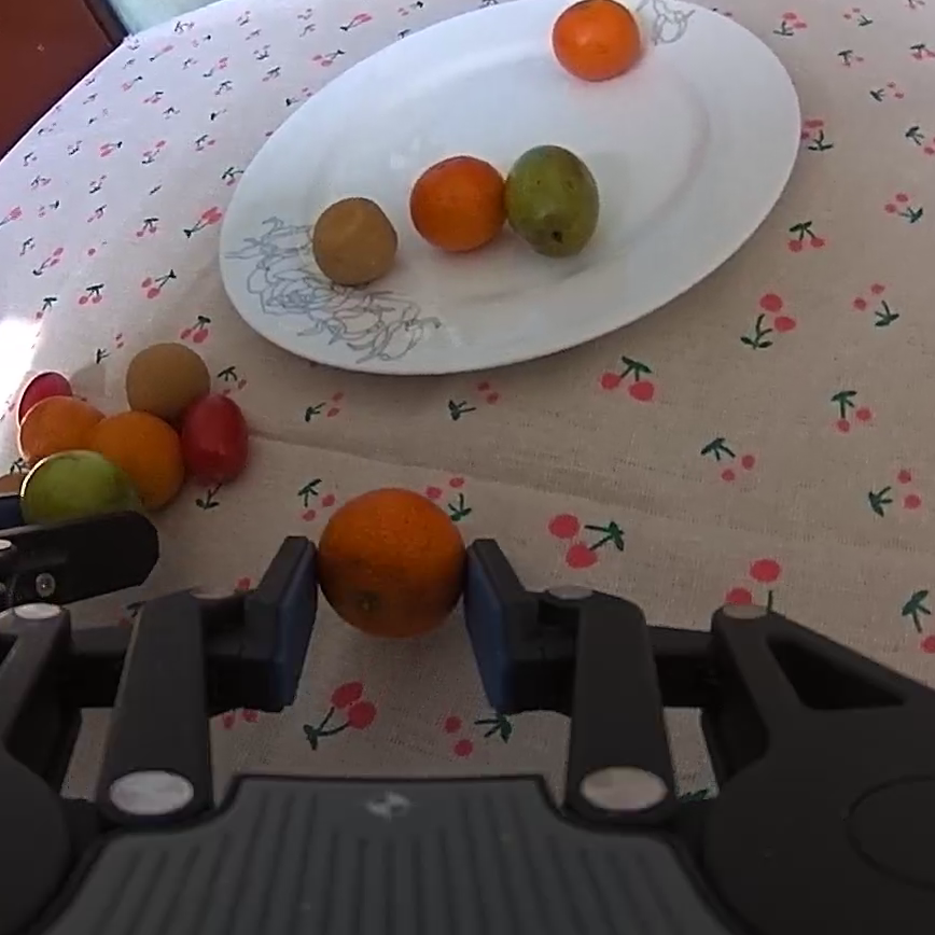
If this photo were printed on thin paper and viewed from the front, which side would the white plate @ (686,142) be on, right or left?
Right
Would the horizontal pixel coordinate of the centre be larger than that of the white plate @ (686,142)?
No
